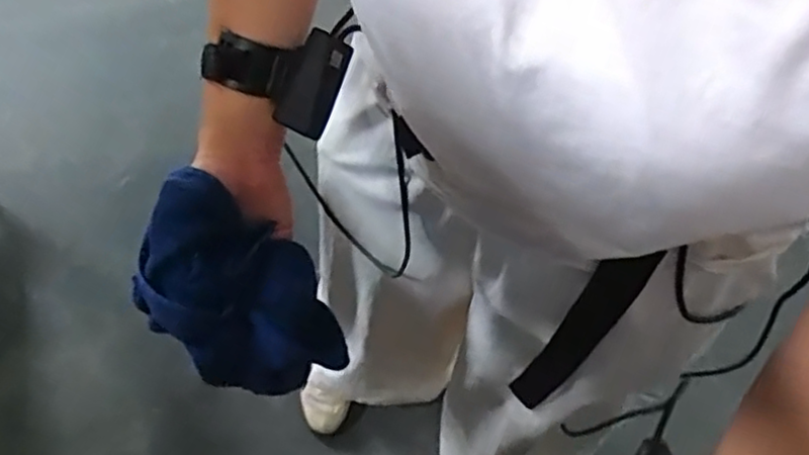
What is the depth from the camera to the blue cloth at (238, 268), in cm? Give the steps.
Edges: (161, 188), (345, 367)
Actual size across the view ≈ 18.8 cm
Size in the image = √((345 − 161)² + (367 − 188)²) = 257 px
Focal length ≈ 690 px
Distance = focal length × actual size / size in the image = 690 × 18.8 / 257 = 50.5 cm
